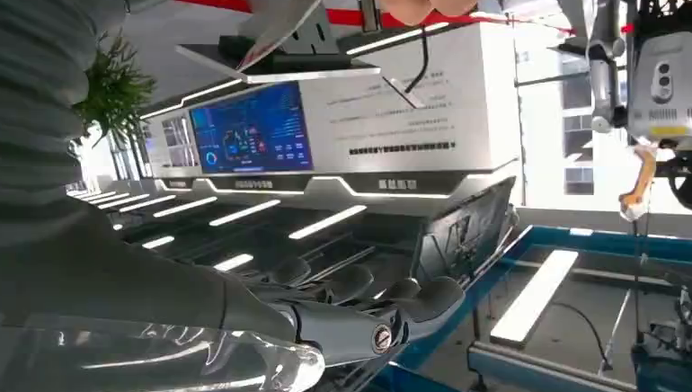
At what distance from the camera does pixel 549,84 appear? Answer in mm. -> It's 5034 millimetres away.
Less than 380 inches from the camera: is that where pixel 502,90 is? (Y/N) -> Y
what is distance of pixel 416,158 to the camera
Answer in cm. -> Looks like 528.5 centimetres.
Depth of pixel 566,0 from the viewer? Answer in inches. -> That's 110.3 inches.
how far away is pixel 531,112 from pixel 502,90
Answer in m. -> Roughly 0.626 metres in a straight line.
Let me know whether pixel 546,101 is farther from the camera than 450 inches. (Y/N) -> N
